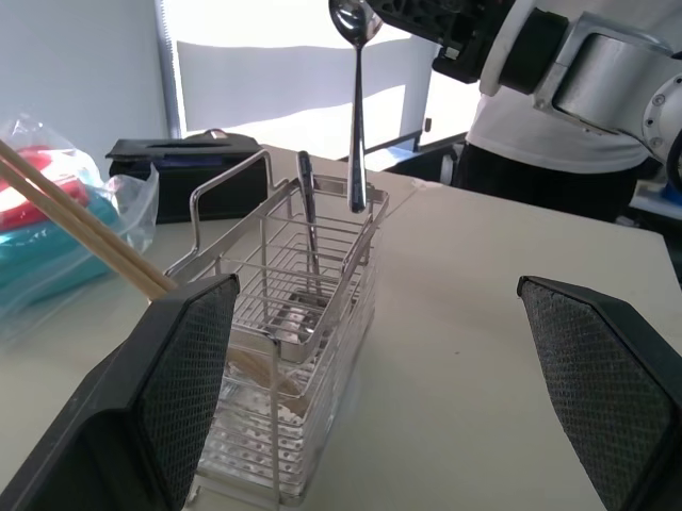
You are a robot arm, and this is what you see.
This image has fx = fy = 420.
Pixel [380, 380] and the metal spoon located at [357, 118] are 205mm apart.
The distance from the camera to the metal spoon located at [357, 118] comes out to 242mm.
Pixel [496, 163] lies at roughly 927mm from the camera.
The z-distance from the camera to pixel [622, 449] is 65mm.
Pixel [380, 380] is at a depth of 340mm.
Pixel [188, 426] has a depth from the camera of 71mm.
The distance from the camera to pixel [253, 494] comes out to 251mm.
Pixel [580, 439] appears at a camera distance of 77mm.
